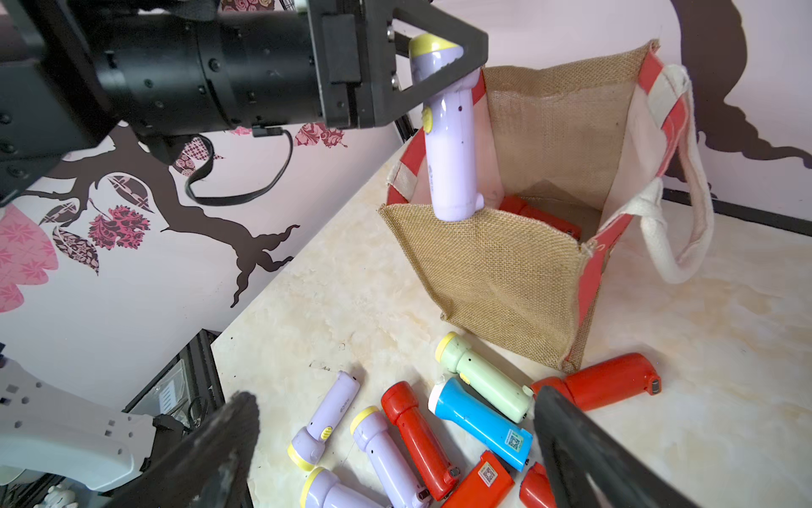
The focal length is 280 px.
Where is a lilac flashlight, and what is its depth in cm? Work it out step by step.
Pixel: (396, 485)
Endpoints: (374, 470), (401, 454)
Span in pixels = sqrt((401 - 374)**2 + (470 - 454)**2) = 31 px
Real span ~ 3.6 cm
Depth = focal length * real span / span in pixels = 280 * 3.6 / 31 = 32.5 cm
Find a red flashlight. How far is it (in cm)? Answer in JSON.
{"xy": [610, 382], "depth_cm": 30.0}
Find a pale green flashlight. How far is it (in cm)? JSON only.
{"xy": [511, 397], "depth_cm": 32.9}
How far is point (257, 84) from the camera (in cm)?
16.0
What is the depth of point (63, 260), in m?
0.499
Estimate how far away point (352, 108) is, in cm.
15.8
